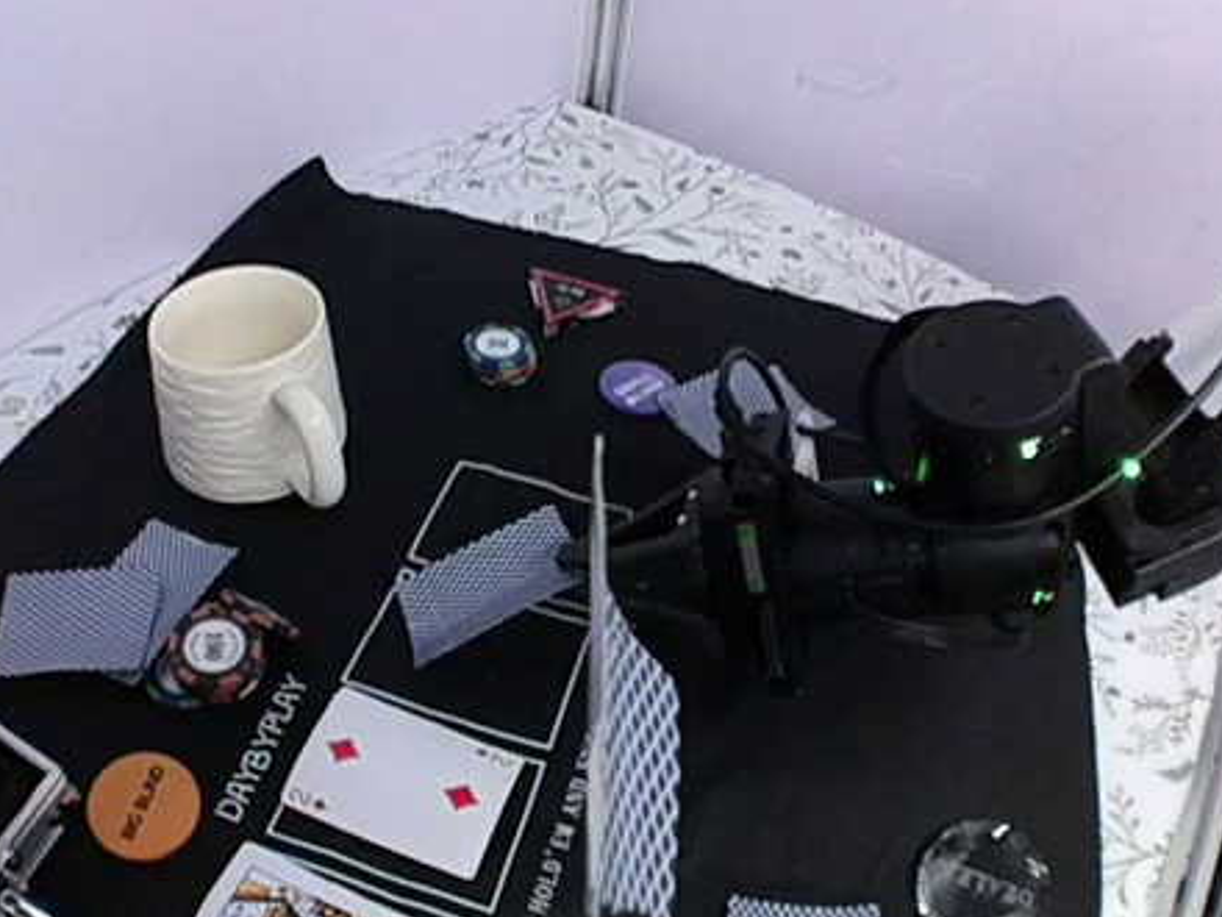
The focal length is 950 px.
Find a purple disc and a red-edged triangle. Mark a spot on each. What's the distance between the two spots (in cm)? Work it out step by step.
Purple disc: pixel (631, 384), depth: about 55.9 cm
Red-edged triangle: pixel (565, 298), depth: about 61.0 cm
Offset across the image: about 7.3 cm
Depth offset = 61.0 - 55.9 = 5.1 cm
Distance = sqrt(offset across the image^2 + depth offset^2) = sqrt(7.3^2 + 5.1^2) = 8.9 cm
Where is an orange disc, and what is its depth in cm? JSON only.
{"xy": [143, 807], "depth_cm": 33.7}
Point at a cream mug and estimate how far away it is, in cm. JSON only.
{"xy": [248, 398], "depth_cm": 41.9}
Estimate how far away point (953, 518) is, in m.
0.30
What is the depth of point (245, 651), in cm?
36.7
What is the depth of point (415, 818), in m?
0.35
